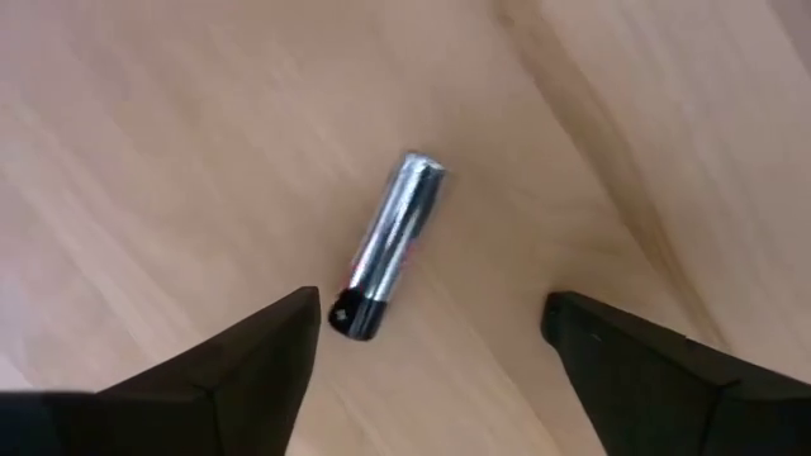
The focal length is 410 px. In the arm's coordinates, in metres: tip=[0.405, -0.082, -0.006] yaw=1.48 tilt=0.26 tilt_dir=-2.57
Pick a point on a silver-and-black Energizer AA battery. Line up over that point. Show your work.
Silver-and-black Energizer AA battery: at (403, 210)
Going straight down, the gripper lands at: (446, 303)
Gap right in the picture ≈ -0.009 m
Gap up in the picture ≈ 0.025 m
Picture right, in the arm's axes = (cos(yaw), sin(yaw)) = (cos(1.48), sin(1.48)) = (0.091, 0.996)
Picture up, in the arm's axes = (-sin(yaw), cos(yaw)) = (-0.996, 0.091)
Move = gap right × picture right + gap up × picture up = -0.009 × (0.091, 0.996) + 0.025 × (-0.996, 0.091) = (-0.026, -0.007) m
Target = tip + move = (0.405, -0.082) + (-0.026, -0.007) = (0.379, -0.089) m
Length of the move = √((-0.026)² + (-0.007)²) = 0.027 m
Lined up before moving (within 0.02 m)? 0.027 ≥ 0.02, so no
